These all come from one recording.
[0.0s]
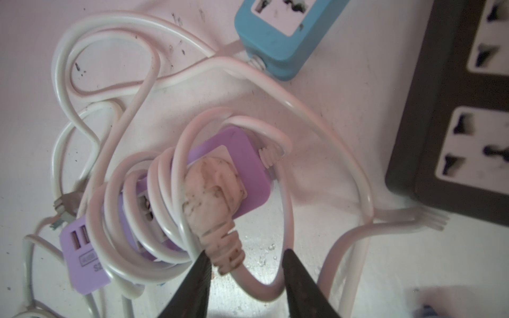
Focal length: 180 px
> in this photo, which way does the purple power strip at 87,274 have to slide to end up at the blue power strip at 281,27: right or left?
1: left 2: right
2
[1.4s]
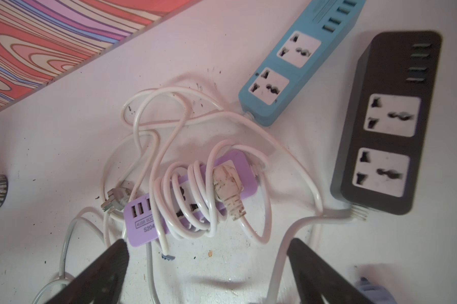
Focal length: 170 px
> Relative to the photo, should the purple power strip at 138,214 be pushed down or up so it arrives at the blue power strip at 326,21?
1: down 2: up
2
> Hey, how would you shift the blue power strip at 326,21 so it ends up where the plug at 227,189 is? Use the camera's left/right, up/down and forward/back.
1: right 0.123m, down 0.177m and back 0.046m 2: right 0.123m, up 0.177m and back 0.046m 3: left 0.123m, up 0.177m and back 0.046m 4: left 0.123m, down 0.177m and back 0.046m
4
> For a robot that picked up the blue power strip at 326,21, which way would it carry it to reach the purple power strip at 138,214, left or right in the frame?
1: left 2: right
1
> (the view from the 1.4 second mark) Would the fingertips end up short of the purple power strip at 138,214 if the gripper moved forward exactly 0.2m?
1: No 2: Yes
1
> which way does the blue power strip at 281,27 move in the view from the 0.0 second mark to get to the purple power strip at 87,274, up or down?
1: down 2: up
1
